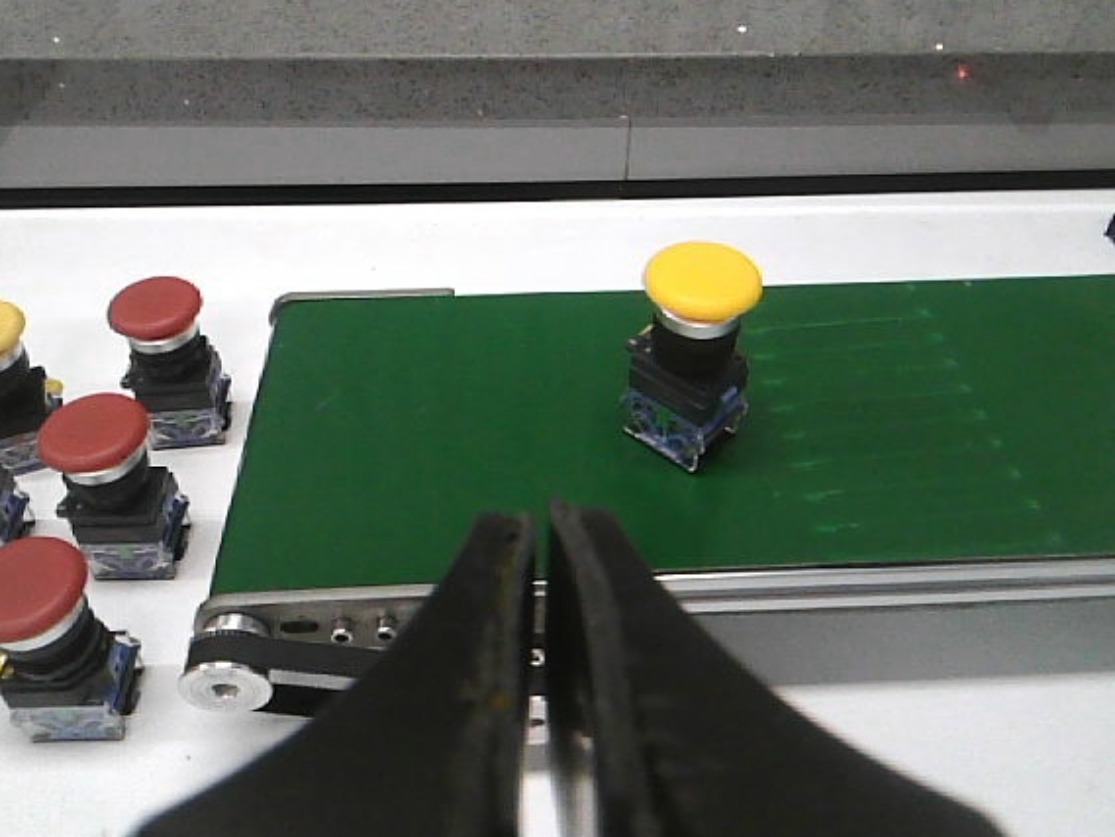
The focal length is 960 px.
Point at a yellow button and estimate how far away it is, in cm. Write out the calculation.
Pixel: (706, 283)
Edges: (645, 282), (761, 282)
Size in pixels = 761 − 645 = 116 px
True size ≈ 3.6 cm
Depth = focal length × true size / size in pixels = 960 × 3.6 / 116 = 29.8 cm
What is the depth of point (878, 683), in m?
0.358
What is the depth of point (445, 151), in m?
0.583
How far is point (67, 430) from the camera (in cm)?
35.1
